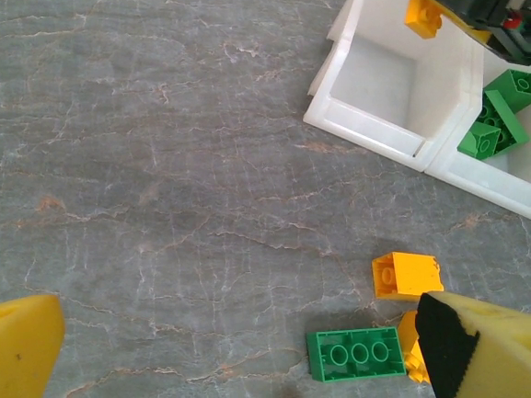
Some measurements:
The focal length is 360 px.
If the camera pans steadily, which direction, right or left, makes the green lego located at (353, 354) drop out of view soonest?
Left
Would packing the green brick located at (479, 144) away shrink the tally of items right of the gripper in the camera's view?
Yes
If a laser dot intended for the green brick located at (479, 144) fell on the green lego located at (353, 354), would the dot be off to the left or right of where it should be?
Left
